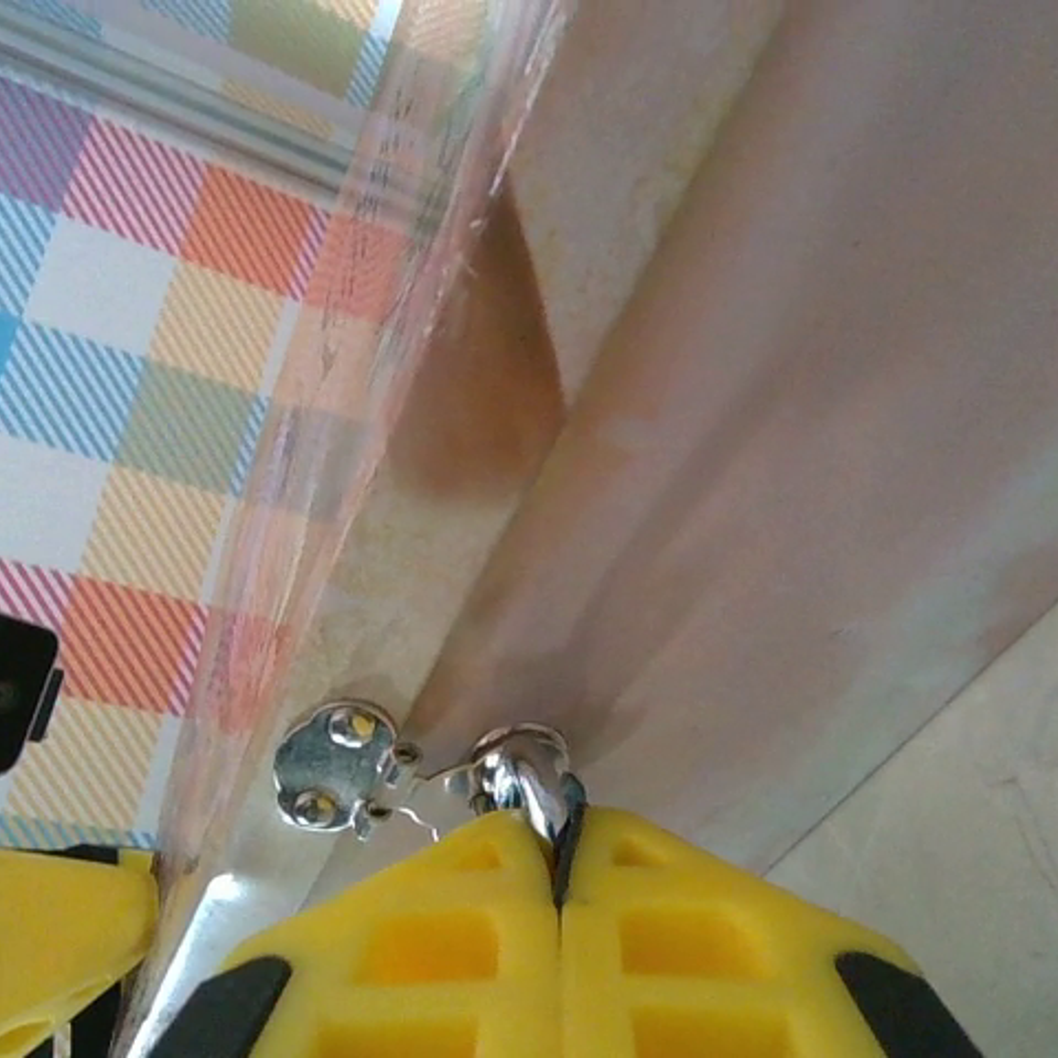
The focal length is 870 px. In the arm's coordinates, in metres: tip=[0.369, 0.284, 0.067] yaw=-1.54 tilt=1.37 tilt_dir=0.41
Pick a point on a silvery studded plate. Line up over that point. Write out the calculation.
Silvery studded plate: pixel (336, 765)
Where the gripper would land: (925, 923)
Gap right in the picture ~ -0.012 m
Gap up in the picture ~ 0.010 m
Picture right, in the arm's axes = (cos(yaw), sin(yaw)) = (cos(-1.54), sin(-1.54)) = (0.031, -1.000)
Picture up, in the arm's axes = (-sin(yaw), cos(yaw)) = (1.000, 0.031)
Move = gap right * picture right + gap up * picture up = -0.012 * (0.031, -1.000) + 0.010 * (1.000, 0.031) = (0.010, 0.012) m
Goal = tip + move = (0.369, 0.284) + (0.010, 0.012) = (0.379, 0.296) m
Length of the move = sqrt(0.010**2 + 0.012**2) = 0.016 m
Already lined up (within 0.02 m)? 0.016 < 0.02, so yes
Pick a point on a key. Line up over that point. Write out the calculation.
Key: pixel (530, 772)
Where the gripper would land: (925, 923)
Gap right in the picture ~ 0.001 m
Gap up in the picture ~ 0.008 m
Picture right, in the arm's axes = (cos(yaw), sin(yaw)) = (cos(-1.54), sin(-1.54)) = (0.031, -1.000)
Picture up, in the arm's axes = (-sin(yaw), cos(yaw)) = (1.000, 0.031)
Move = gap right * picture right + gap up * picture up = 0.001 * (0.031, -1.000) + 0.008 * (1.000, 0.031) = (0.008, -0.001) m
Goal = tip + move = (0.369, 0.284) + (0.008, -0.001) = (0.377, 0.283) m
Length of the move = sqrt(0.008**2 + (-0.001)**2) = 0.008 m
Already lined up (within 0.02 m)? 0.008 < 0.02, so yes
